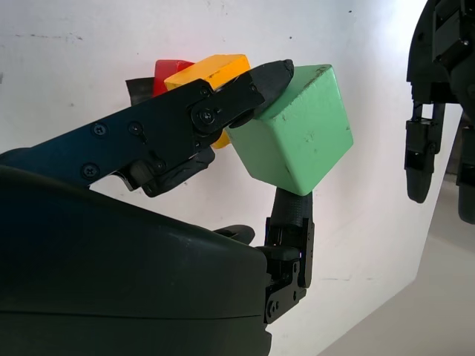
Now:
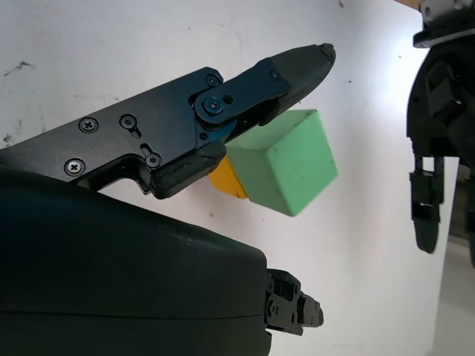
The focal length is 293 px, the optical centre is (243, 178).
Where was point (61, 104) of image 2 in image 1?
[15, 45]
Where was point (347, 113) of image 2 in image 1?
[345, 50]
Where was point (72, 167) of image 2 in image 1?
on the gripper
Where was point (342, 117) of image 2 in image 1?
[339, 55]
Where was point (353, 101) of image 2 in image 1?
[353, 36]
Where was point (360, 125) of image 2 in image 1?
[358, 64]
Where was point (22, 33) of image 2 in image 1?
out of view
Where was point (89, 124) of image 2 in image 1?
on the gripper
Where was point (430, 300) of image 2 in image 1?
[418, 238]
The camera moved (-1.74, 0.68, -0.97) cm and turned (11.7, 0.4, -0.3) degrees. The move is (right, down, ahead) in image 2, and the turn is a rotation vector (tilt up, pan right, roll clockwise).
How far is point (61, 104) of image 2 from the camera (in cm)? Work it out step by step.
Same point in image 1: (15, 45)
Lens distortion: small
With the camera's turn undone = (15, 45) rotated by (-11.7, -0.4, 0.3) degrees = (28, 110)
Disparity in x = 28 − 61 = -33 px
Pixels from centre = 28 − 243 = -215 px
Depth = (focal length × move right − pixels from centre × move ahead) / disparity = (293 × (-1.74) − (-215) × (-0.97)) / (-33) = (-509.82 − 208.55) / (-33) = -718.37 / (-33) = 21.8 cm
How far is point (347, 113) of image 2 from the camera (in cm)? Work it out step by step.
Same point in image 1: (345, 50)
Lens distortion: small
With the camera's turn undone = (345, 50) rotated by (-11.7, -0.4, 0.3) degrees = (337, 117)
Disparity in x = 337 − 347 = -10 px
Pixels from centre = 337 − 243 = 94 px
Depth = (focal length × move right − pixels from centre × move ahead) / disparity = (293 × (-1.74) − 94 × (-0.97)) / (-10) = (-509.82 − (-91.18)) / (-10) = -418.64 / (-10) = 41.9 cm
